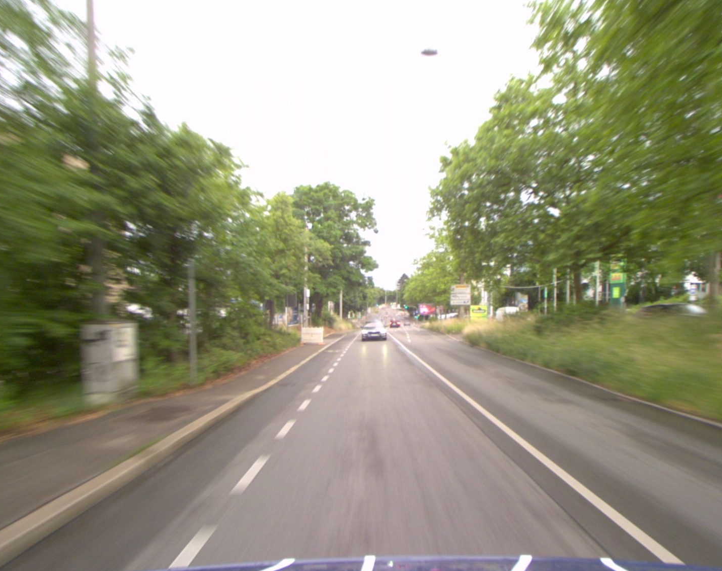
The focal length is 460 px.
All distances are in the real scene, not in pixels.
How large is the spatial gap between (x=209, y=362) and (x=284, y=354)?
23.5 ft

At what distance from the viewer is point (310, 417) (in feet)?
26.6

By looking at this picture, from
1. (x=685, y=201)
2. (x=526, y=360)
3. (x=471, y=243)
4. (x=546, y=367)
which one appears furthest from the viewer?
(x=471, y=243)

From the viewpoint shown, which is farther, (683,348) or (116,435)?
(683,348)

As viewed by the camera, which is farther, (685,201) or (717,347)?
(685,201)

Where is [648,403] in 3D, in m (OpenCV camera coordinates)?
(5.53, 2.26, 8.56)

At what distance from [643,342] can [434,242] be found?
37447 mm

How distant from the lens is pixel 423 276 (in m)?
59.3

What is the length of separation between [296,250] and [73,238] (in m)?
21.1

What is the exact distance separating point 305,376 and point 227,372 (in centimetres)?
233

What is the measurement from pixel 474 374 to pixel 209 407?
26.6 ft

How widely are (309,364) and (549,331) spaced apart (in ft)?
30.7

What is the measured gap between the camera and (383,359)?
18.8 meters

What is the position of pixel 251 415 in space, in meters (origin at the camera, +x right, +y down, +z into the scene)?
(-2.04, 2.43, 8.48)

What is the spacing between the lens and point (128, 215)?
28.9ft

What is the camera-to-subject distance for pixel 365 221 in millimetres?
44373

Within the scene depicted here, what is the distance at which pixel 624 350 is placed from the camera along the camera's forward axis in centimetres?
1248

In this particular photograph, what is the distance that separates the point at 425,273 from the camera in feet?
194

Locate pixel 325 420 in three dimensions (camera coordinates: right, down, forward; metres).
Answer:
(-0.62, 2.34, 7.82)

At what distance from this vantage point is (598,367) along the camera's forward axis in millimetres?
10804

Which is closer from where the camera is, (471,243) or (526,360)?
(526,360)

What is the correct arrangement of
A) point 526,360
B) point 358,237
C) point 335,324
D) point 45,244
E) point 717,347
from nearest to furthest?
point 45,244
point 717,347
point 526,360
point 358,237
point 335,324

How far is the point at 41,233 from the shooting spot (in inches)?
276
